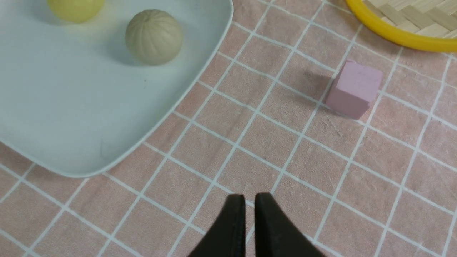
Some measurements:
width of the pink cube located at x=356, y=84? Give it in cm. approx. 3.7 centimeters
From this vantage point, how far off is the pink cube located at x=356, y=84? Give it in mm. approx. 284 millimeters
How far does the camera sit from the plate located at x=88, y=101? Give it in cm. approx. 30.9 centimeters
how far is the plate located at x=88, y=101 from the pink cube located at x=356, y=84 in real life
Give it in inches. approx. 9.7 inches
